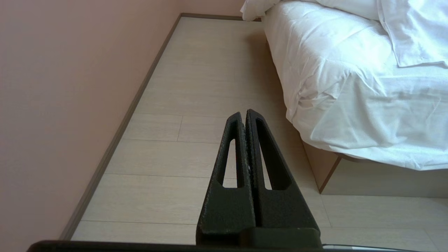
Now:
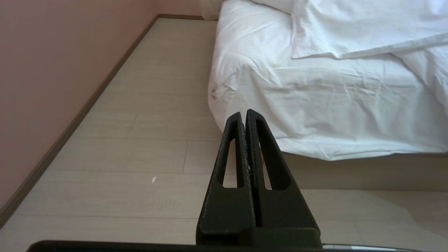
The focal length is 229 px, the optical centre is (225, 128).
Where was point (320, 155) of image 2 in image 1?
[411, 165]
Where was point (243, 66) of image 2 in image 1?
[349, 74]
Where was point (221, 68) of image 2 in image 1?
[322, 75]
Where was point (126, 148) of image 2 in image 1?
[179, 152]
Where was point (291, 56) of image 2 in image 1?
[397, 65]
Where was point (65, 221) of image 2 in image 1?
[133, 228]
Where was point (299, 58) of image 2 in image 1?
[406, 67]
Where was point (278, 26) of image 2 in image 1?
[369, 32]
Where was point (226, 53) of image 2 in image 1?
[327, 59]
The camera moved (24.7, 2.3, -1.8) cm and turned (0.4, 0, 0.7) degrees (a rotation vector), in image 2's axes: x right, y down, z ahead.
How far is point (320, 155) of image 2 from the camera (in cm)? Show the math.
In image 1: (411, 165)
Lens distortion: small
With the camera's turn undone = (411, 165) rotated by (-0.4, 0, -0.7) degrees = (412, 164)
Parallax in x = 412 - 320 = 92 px
Pixels from centre = 412 - 225 = 187 px
Depth = (focal length * move right - pixels from centre * move ahead) / parallax = (229 * 24.7 - 187 * (-1.8)) / 92 = (5656.3 - (-336.6)) / 92 = 5992.9 / 92 = 65.1 cm
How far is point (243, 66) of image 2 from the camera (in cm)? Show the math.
In image 1: (349, 74)
Lens distortion: small
With the camera's turn undone = (349, 74) rotated by (-0.4, 0, -0.7) degrees = (348, 74)
Parallax in x = 348 - 243 = 105 px
Pixels from centre = 348 - 225 = 123 px
Depth = (focal length * move right - pixels from centre * move ahead) / parallax = (229 * 24.7 - 123 * (-1.8)) / 105 = (5656.3 - (-221.4)) / 105 = 5877.7 / 105 = 56.0 cm
